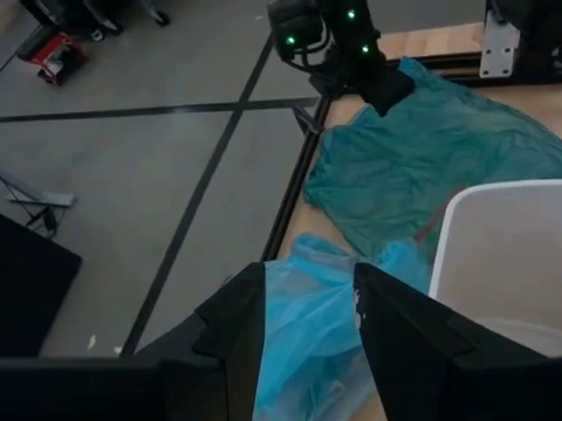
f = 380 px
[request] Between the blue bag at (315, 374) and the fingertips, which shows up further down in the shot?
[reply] In the shot, the blue bag at (315, 374) appears further down.
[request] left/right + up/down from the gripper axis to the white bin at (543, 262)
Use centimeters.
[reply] Move the gripper 21.7 cm to the right and 9.5 cm down.
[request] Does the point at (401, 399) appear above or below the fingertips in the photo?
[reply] In the photo, the point at (401, 399) is below the fingertips.
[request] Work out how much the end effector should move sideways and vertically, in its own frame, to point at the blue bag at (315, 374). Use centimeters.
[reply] To line the gripper up with the blue bag at (315, 374) in its own frame, it should move 3.1 cm to the right and 27.5 cm down.
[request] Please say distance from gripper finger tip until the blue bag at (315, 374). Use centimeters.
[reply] Something like 37.8 cm.
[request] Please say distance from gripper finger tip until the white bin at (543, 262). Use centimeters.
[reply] Something like 30.7 cm.
